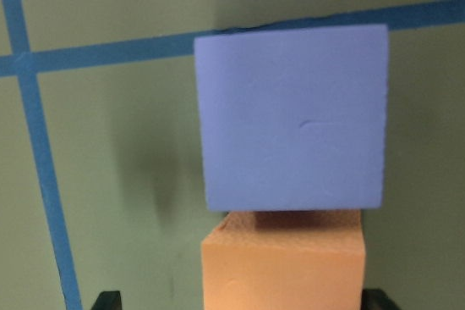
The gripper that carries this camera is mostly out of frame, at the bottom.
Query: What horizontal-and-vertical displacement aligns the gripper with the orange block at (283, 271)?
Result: right 1.5 cm, up 1.6 cm
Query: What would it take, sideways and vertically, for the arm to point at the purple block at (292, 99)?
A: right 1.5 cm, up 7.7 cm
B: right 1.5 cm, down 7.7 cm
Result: A
